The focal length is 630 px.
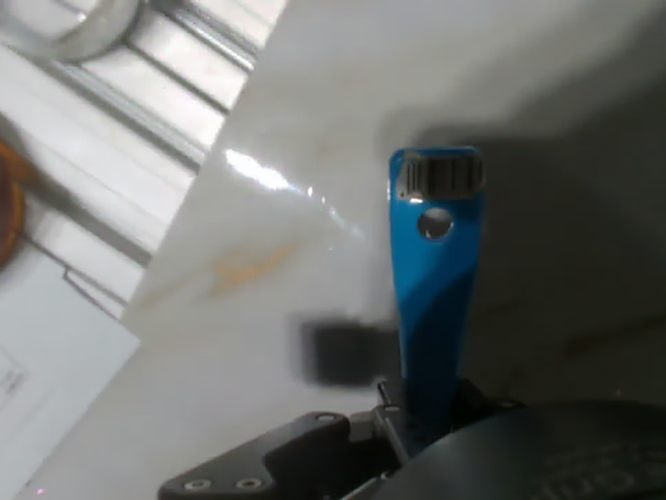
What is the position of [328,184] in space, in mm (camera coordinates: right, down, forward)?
(-2, -27, 257)

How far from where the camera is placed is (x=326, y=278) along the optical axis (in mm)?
262

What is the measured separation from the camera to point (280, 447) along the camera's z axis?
12.0 cm

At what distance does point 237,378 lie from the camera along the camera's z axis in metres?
0.267

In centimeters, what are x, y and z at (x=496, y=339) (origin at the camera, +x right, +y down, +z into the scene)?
(6.8, 3.7, 26.4)

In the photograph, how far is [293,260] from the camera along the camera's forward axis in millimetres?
261

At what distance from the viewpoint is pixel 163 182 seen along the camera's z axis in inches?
10.14

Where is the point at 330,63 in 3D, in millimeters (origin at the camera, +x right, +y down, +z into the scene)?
(-1, -74, 251)

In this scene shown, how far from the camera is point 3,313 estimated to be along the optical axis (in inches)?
10.41

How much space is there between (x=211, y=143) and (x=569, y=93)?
144 mm

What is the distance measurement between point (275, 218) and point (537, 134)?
11.1cm

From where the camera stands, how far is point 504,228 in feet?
0.848

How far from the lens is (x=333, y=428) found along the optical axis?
132mm

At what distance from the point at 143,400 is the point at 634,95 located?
0.238 m

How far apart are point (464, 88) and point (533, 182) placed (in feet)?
0.155

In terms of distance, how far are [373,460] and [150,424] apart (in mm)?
162

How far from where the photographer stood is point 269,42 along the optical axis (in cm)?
25.0

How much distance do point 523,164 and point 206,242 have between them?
13.4 cm
